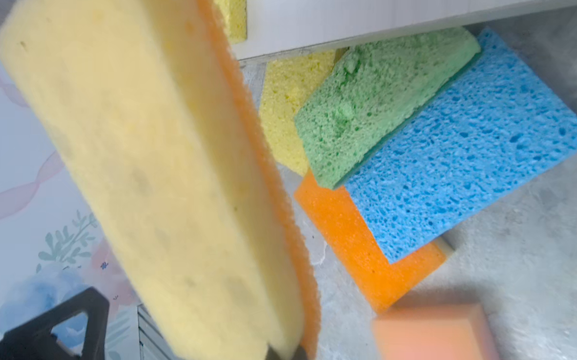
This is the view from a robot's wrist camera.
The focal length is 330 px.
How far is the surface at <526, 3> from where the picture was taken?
13.0 centimeters.
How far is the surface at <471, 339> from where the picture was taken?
19.3 centimeters.
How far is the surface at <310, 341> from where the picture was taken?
8.5 centimeters.
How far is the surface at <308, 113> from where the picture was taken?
24.7 centimeters.
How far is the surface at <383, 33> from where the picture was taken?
17.6 centimeters.
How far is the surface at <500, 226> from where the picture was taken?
20.2 centimeters.
